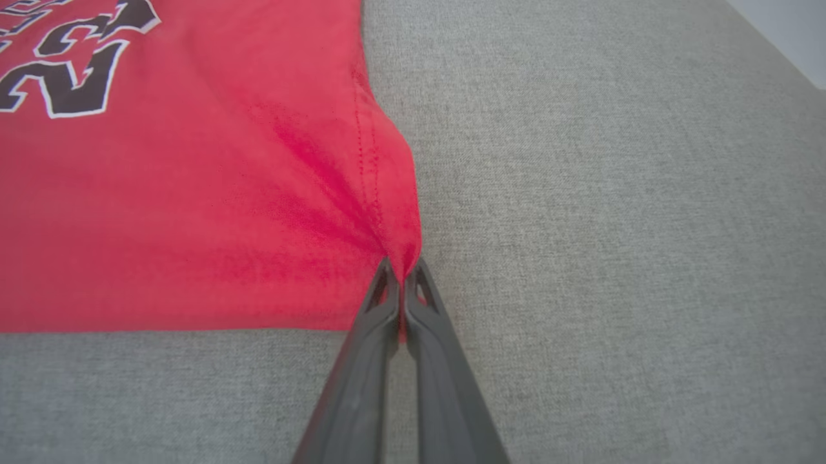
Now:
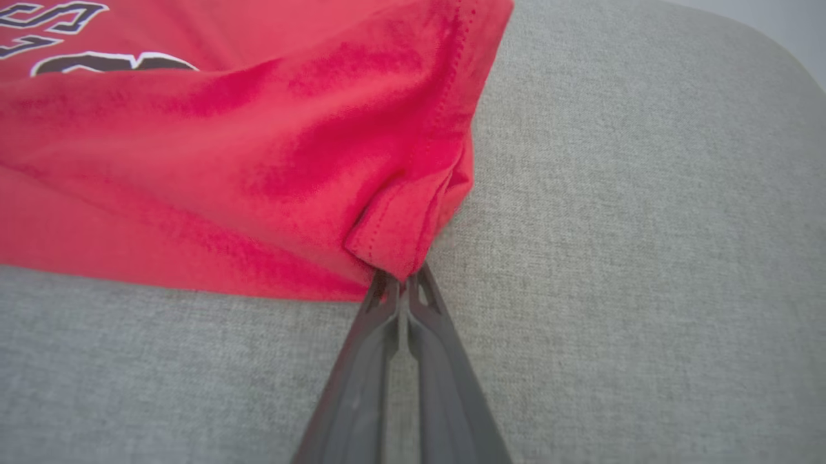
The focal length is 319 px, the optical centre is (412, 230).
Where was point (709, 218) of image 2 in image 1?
[590, 58]
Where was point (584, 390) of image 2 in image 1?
[500, 163]
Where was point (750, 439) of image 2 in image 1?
[638, 183]
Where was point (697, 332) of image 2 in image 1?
[584, 124]
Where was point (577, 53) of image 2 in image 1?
out of view
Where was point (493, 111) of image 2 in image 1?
[413, 15]
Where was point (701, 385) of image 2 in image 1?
[592, 153]
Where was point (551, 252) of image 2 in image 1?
[466, 89]
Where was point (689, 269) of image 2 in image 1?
[575, 88]
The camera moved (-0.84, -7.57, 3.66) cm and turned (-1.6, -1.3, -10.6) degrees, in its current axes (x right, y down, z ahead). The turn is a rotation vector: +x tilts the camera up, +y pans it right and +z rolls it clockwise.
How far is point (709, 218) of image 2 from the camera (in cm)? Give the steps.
Same point in image 1: (590, 58)
Lens distortion: too large to triangulate
Estimated depth: about 13.3 cm
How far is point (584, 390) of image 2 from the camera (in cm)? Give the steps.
Same point in image 1: (500, 163)
Lens distortion: small
With the camera's turn undone = (500, 163) rotated by (1.6, 1.3, 10.6) degrees = (520, 171)
Shift in y = 171 - 390 = -219 px
Pixels from centre = 171 - 230 = -59 px
Depth = (focal length * move down - pixels from centre * move ahead) / shift = (319 * (-7.57) - (-59) * 3.66) / (-219) = (-2414.83 - (-215.94)) / (-219) = -2198.89 / (-219) = 10.0 cm
